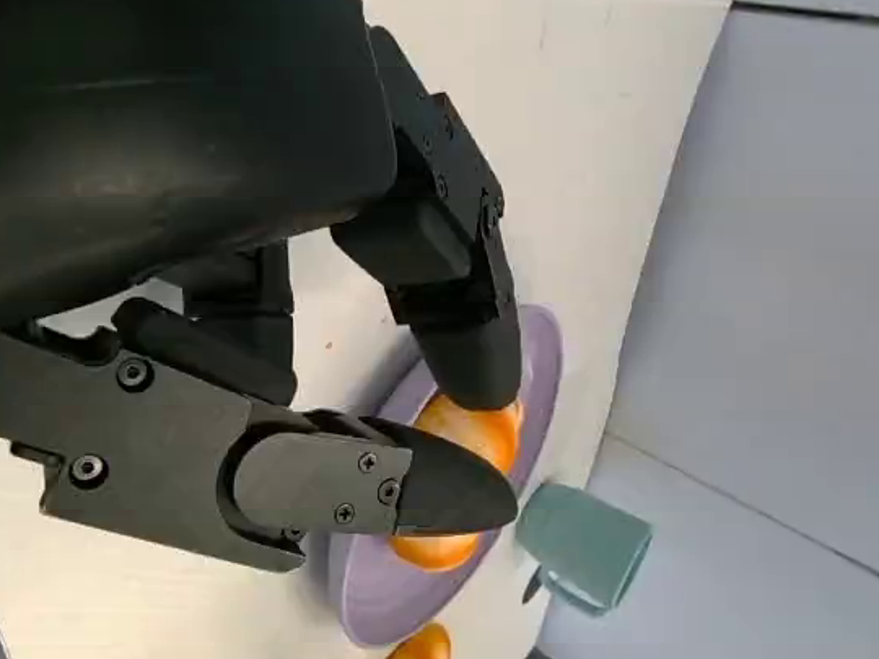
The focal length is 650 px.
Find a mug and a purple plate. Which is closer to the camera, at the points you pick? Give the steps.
Mug: at (586, 544), depth ≈ 50.0 cm
Purple plate: at (384, 597), depth ≈ 35.7 cm
Compare the depths: 35.7 < 50.0
Closer: purple plate
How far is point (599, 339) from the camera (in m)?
0.532
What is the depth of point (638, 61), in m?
0.377
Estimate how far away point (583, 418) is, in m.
0.579
